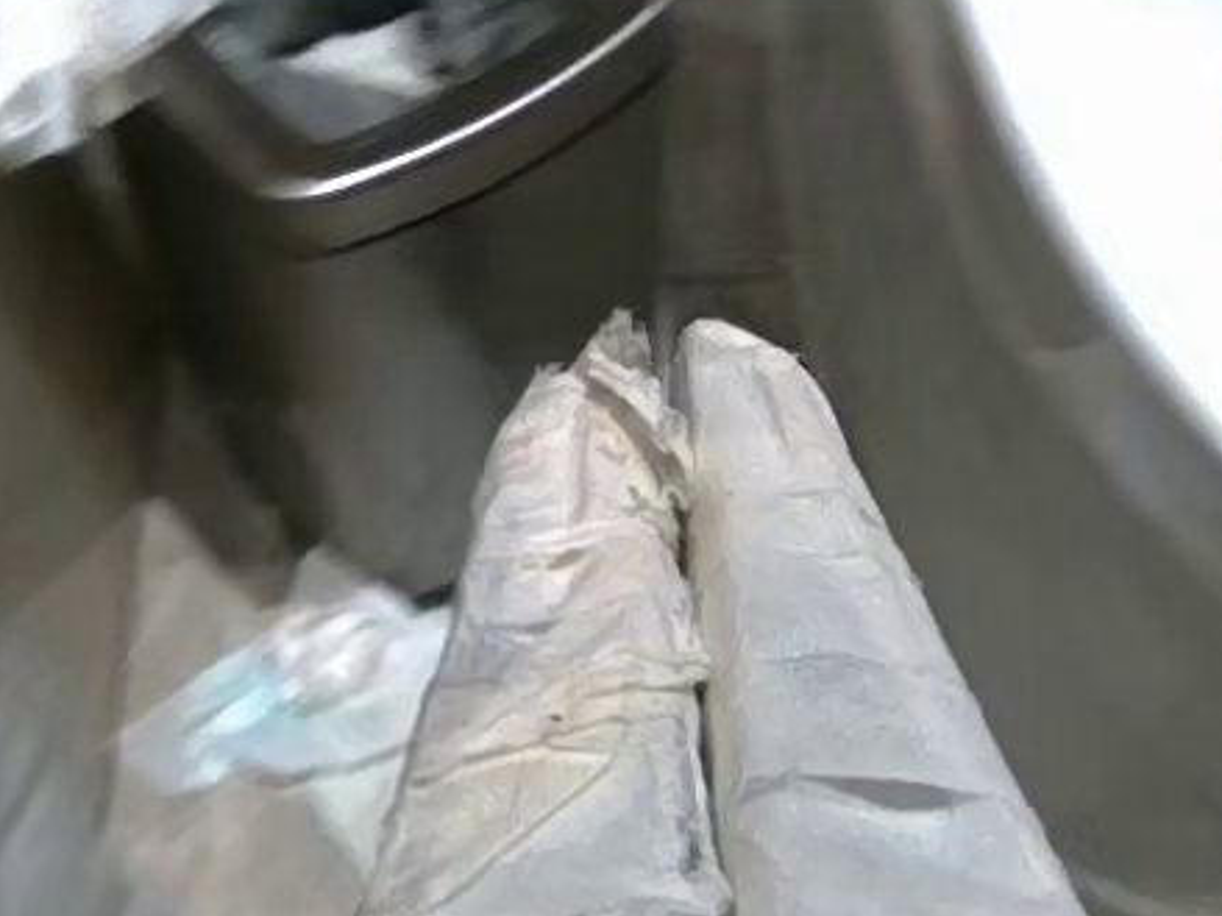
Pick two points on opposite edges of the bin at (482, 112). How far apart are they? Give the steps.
True size ≈ 21.4 cm
Edges: (142, 233), (667, 48)
Size in the image = √((667 - 142)² + (233 - 48)²) = 557 px
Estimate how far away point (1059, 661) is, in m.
0.654
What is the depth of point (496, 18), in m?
0.714
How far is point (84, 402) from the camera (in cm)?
77.9
